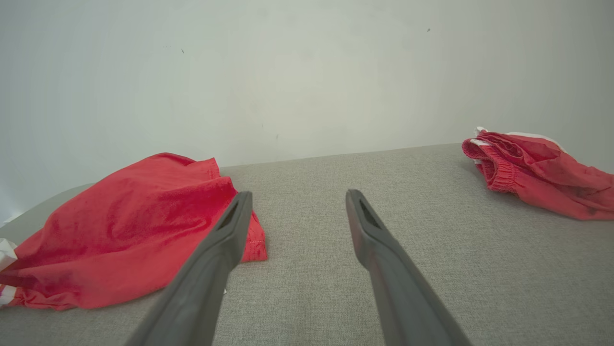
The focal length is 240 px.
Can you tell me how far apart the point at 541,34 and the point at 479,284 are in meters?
0.649

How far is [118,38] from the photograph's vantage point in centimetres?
56.6

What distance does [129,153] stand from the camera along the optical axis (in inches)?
28.37

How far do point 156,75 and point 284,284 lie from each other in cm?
66.2

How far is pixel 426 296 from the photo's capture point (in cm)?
6.2

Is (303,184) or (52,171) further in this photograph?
(52,171)

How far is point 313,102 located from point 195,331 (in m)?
0.611

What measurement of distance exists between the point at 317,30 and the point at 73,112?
0.747 meters

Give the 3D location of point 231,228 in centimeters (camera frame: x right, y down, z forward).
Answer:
(-2.7, 1.4, 8.6)

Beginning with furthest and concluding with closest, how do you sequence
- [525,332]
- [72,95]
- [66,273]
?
[72,95], [66,273], [525,332]

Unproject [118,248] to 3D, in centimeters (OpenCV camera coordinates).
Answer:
(-22.4, 6.9, 27.4)

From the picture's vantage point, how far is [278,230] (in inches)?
11.02

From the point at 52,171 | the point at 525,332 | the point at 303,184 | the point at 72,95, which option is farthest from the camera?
the point at 52,171

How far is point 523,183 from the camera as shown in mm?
248

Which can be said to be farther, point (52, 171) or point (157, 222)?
point (52, 171)

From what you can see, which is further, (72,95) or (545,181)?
(72,95)

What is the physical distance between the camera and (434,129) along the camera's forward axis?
2.005 ft

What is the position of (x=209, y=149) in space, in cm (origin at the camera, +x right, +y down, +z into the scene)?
(-28.5, -12.3, 69.3)

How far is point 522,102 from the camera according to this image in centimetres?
56.0

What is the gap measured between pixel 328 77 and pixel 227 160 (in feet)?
1.216

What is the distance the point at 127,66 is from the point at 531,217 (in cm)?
87.3

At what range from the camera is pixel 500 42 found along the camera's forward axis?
0.507 meters

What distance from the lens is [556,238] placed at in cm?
22.1
